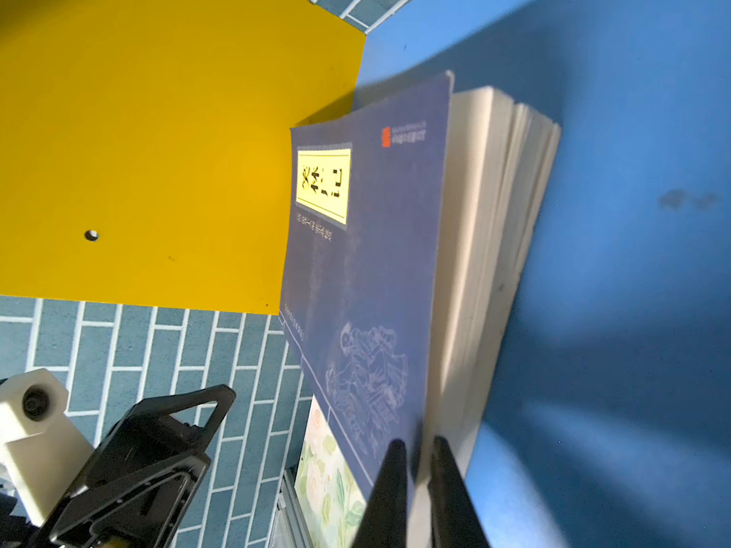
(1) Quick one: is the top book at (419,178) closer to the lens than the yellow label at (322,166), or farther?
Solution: closer
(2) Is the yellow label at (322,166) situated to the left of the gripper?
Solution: yes
